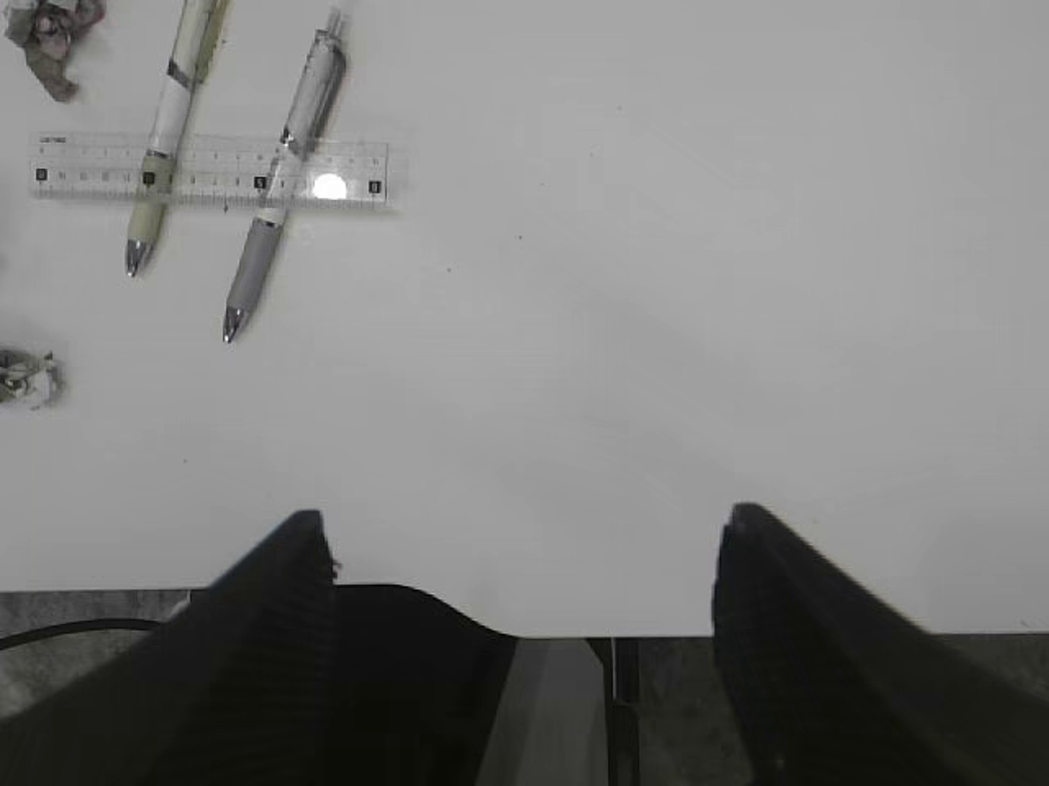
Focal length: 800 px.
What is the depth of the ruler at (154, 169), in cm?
35.9
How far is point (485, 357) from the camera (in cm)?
34.6
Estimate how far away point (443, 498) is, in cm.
35.1
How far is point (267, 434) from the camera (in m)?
0.360
